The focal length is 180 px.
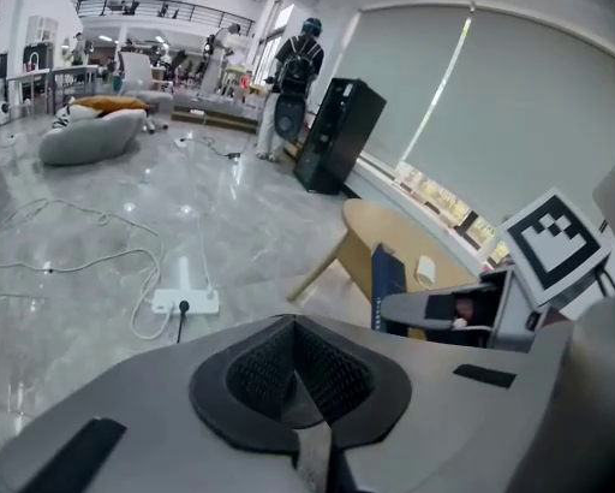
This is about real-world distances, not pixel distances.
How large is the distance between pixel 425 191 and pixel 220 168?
74.51 inches

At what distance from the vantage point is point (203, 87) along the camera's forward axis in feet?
7.582

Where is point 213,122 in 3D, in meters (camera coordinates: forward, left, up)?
(2.220, 1.456, 1.936)

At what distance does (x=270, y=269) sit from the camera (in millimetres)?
813

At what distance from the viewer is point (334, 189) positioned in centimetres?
175.8

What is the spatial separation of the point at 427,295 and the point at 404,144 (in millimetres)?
1965

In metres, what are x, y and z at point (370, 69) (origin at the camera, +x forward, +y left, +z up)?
(1.593, -0.841, 2.145)

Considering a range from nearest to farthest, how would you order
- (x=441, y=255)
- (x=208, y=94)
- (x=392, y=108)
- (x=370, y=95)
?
(x=441, y=255)
(x=370, y=95)
(x=392, y=108)
(x=208, y=94)

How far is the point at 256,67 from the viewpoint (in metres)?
4.441

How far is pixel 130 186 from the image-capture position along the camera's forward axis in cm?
74.2

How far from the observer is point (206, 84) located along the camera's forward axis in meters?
2.286

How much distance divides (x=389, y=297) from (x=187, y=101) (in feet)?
13.011

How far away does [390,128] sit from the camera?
5.324 feet

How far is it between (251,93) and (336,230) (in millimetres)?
4064

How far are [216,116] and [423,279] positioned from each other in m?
3.434

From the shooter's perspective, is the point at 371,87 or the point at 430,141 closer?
the point at 430,141

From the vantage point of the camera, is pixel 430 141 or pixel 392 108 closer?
pixel 430 141

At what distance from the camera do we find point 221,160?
144.2cm

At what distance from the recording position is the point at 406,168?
5.205 feet

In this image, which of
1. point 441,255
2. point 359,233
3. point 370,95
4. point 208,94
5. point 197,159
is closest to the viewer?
point 359,233

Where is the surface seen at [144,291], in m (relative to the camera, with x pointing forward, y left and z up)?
(0.480, 0.549, -0.170)

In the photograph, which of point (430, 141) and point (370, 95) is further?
point (430, 141)

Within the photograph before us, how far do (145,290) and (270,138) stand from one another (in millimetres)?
1837
